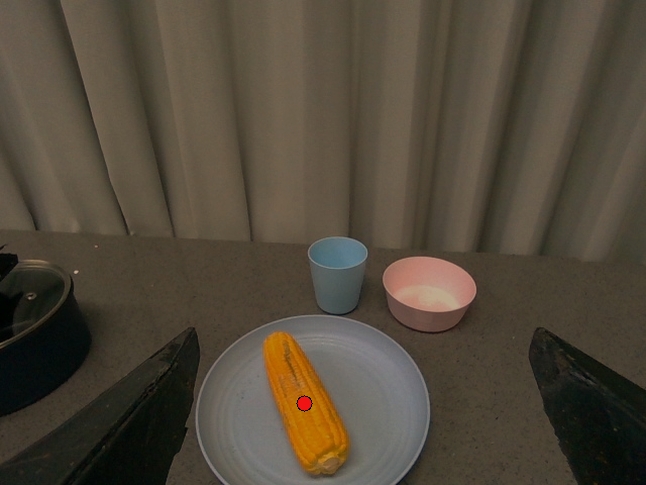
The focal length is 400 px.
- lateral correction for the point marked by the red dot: left
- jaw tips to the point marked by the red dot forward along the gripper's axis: 16.3 cm
